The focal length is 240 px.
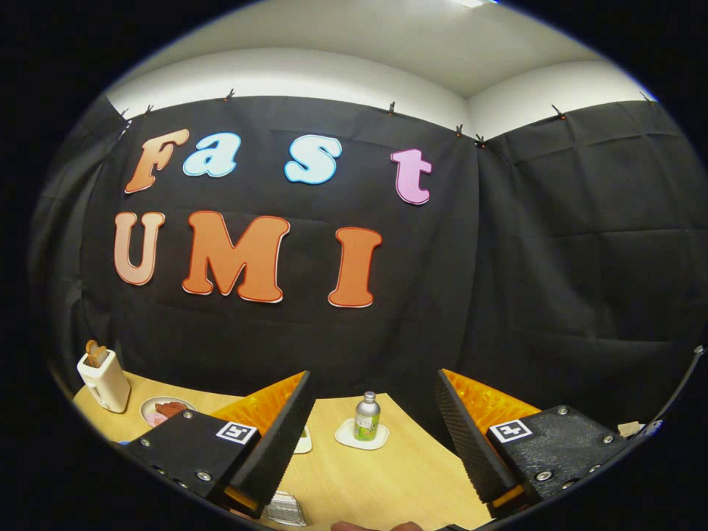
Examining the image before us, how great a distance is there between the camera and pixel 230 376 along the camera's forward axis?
653mm

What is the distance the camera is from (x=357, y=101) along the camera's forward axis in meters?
0.881

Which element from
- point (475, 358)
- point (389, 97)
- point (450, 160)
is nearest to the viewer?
point (475, 358)

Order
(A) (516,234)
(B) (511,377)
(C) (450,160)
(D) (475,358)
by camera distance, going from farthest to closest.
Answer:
(C) (450,160), (D) (475,358), (A) (516,234), (B) (511,377)

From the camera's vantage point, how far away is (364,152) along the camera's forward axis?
0.784 meters

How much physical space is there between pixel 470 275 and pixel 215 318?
0.917 metres

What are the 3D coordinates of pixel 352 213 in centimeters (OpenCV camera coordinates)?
(-0.6, -19.5, 77.4)

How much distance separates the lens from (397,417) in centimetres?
51.5

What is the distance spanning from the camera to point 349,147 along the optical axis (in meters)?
0.770

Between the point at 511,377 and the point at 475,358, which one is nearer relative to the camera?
the point at 511,377

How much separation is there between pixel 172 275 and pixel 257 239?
321 millimetres

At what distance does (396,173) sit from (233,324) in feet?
2.641

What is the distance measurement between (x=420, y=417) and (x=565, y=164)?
1286 mm

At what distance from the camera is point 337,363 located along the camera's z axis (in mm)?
756

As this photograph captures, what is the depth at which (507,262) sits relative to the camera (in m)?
0.737

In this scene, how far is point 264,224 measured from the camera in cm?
69.6

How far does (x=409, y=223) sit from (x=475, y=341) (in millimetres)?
583

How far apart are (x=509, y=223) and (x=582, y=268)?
0.353 meters

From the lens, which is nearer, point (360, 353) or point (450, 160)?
point (360, 353)

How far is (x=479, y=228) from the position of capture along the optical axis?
35.13 inches

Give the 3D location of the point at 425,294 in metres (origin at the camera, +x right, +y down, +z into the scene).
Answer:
(0.259, 0.122, 0.851)

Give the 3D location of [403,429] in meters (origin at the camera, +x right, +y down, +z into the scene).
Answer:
(0.110, 0.462, 0.455)
